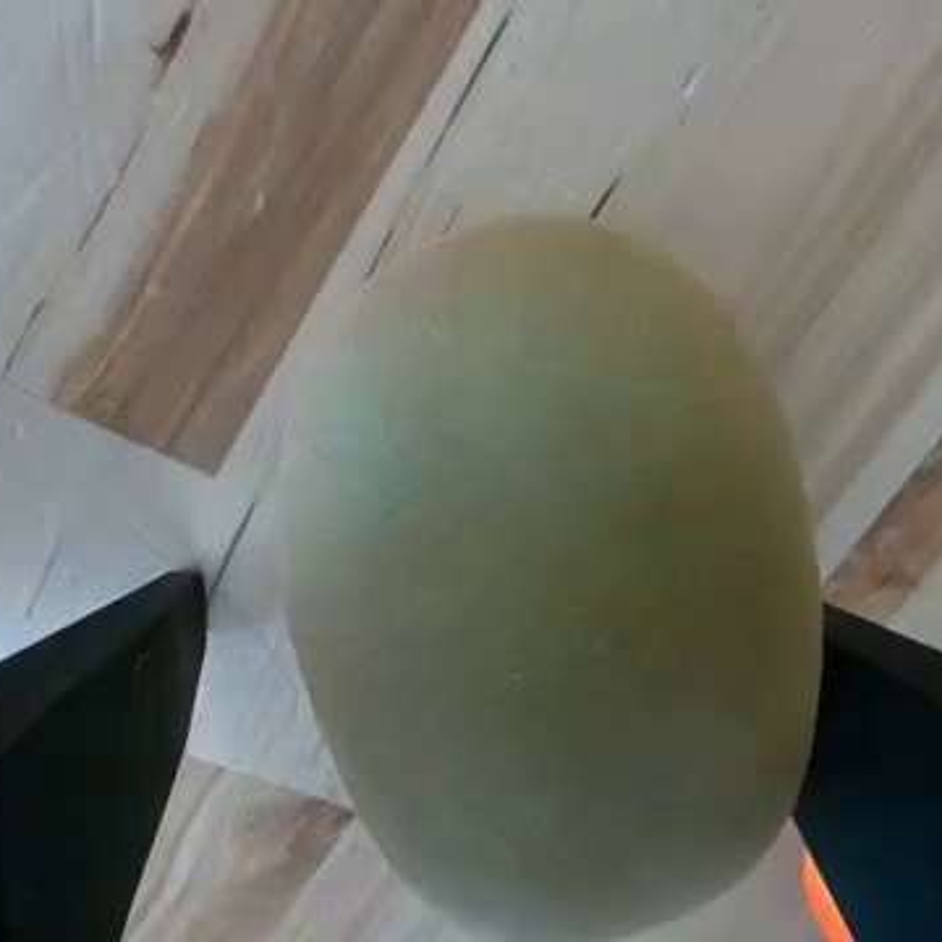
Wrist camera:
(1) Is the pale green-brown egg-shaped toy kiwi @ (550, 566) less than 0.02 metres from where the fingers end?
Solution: No
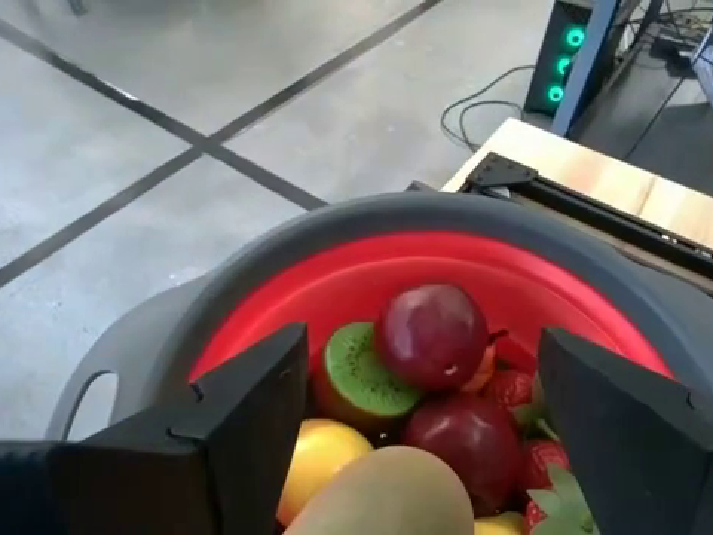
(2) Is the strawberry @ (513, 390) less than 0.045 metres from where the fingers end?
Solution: No
